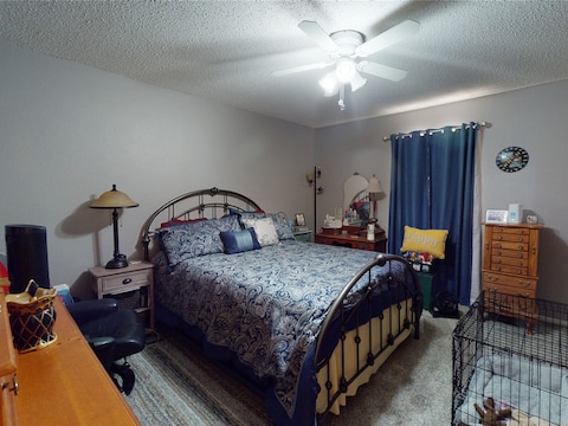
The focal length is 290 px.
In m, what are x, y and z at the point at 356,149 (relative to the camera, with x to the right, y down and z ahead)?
(1.07, -0.93, 4.30)

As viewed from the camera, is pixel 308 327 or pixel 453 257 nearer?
pixel 308 327

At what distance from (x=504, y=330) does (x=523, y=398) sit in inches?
49.1

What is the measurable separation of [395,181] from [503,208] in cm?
120

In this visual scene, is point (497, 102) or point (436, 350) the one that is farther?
point (497, 102)

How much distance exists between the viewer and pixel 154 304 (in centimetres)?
273

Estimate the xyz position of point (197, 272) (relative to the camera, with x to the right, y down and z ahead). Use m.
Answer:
(-0.70, 0.48, 2.36)

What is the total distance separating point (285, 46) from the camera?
2169mm

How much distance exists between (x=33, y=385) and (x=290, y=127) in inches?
160

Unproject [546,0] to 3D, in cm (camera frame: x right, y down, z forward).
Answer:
(145, -118, 161)

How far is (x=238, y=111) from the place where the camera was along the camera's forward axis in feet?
12.2

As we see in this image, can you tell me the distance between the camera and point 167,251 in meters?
2.68

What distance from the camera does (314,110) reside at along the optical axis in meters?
3.81

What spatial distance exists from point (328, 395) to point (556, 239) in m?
2.81

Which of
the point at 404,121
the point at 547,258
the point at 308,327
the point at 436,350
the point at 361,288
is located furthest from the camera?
the point at 404,121

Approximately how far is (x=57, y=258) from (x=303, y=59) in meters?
2.65

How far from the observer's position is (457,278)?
11.1 feet

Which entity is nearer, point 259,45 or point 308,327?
point 308,327

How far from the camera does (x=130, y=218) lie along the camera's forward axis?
2.90 m

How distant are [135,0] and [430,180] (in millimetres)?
3332

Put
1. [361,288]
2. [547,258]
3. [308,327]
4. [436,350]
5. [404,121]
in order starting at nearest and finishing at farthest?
[308,327], [361,288], [436,350], [547,258], [404,121]

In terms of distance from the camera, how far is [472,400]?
1709 mm

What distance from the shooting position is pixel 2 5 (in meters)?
1.73
